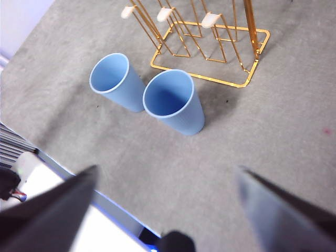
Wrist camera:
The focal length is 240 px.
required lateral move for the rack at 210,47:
Right
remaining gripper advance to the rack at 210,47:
40 centimetres
